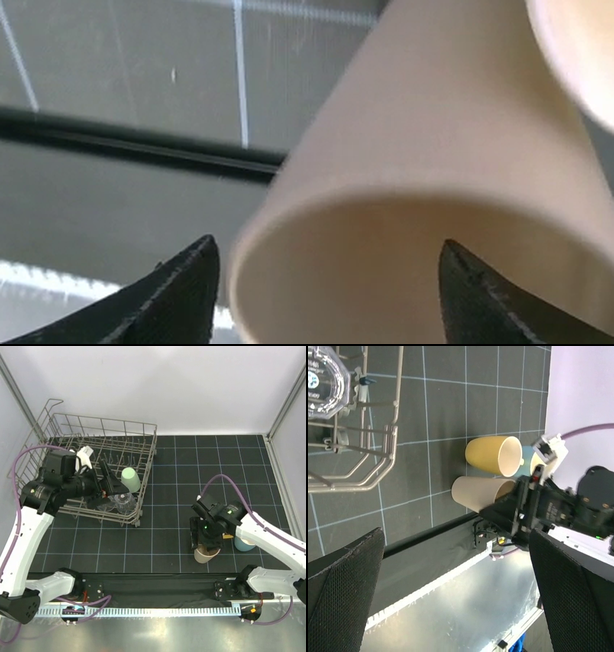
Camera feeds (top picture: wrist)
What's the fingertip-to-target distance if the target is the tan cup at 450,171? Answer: Looks like 65 mm.
